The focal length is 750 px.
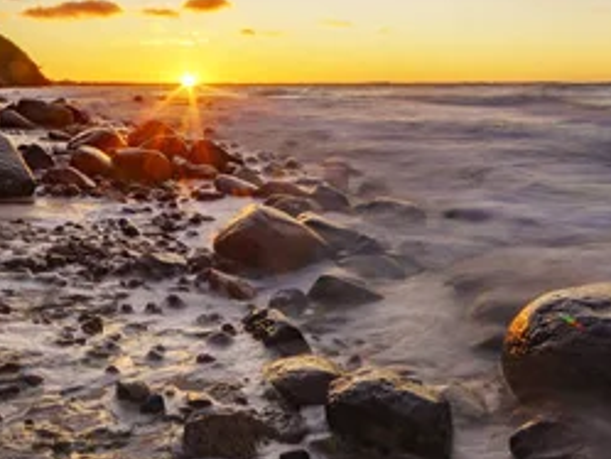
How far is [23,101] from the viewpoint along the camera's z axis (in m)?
20.3

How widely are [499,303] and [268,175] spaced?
26.0 ft

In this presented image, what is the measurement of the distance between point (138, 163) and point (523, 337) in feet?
27.1

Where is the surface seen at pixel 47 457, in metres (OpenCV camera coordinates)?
(-0.96, 0.86, 3.02)

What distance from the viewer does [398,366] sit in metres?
4.38

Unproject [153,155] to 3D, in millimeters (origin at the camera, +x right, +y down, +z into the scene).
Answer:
(-2174, -1094, 11198)

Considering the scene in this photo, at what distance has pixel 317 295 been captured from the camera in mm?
5568

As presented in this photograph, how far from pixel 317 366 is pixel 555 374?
1187mm

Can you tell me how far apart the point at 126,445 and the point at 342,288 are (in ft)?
8.71

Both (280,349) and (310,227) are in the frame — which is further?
(310,227)

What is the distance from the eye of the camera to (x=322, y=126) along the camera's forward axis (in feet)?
84.2

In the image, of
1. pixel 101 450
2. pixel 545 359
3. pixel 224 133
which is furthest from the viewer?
pixel 224 133

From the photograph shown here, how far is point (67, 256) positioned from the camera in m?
5.98

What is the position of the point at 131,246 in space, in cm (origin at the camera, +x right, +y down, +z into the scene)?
(-144, 13, 656)

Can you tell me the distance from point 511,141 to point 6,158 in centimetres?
1397

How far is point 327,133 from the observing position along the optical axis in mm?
22772

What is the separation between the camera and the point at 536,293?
556 cm

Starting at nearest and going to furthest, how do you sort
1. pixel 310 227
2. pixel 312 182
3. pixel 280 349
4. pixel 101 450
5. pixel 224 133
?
1. pixel 101 450
2. pixel 280 349
3. pixel 310 227
4. pixel 312 182
5. pixel 224 133

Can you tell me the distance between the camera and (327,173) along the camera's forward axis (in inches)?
539

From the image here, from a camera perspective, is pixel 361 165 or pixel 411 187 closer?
pixel 411 187

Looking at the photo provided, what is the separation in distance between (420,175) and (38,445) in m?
11.1

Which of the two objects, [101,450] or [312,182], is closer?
[101,450]

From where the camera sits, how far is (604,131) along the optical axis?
20.9 metres
